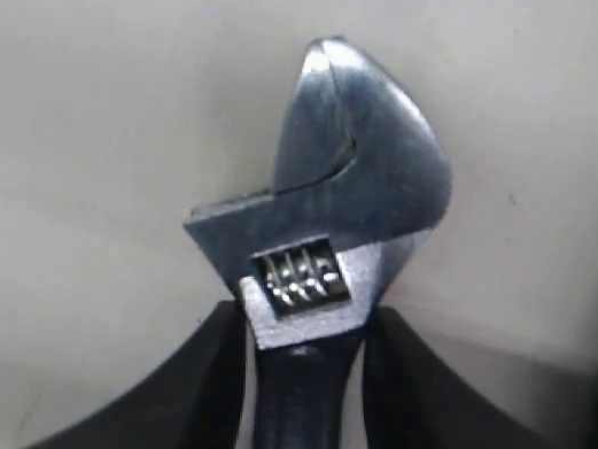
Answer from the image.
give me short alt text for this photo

adjustable wrench between dark gripper fingers

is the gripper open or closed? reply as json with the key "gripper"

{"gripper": "open"}

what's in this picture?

a shiny metal adjustable wrench lies on a pale surface, with its handle between two dark gripper fingers.

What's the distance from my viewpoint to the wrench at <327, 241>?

approximately 11.1 cm

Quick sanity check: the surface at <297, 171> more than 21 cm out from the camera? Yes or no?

no

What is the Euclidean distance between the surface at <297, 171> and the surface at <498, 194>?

approximately 4.7 cm

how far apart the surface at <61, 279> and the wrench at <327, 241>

approximately 6.4 cm

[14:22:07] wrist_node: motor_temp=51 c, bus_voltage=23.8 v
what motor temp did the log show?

51 c

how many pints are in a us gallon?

there are 8 pints in a us gallon.

